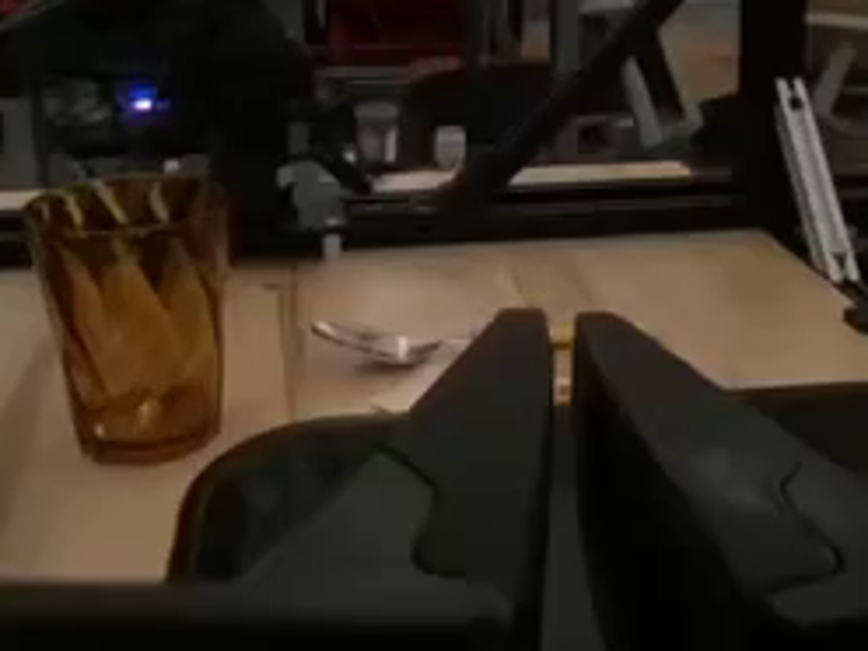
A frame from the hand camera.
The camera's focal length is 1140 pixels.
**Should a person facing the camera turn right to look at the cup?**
Yes.

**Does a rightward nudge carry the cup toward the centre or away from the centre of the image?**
Toward the centre.

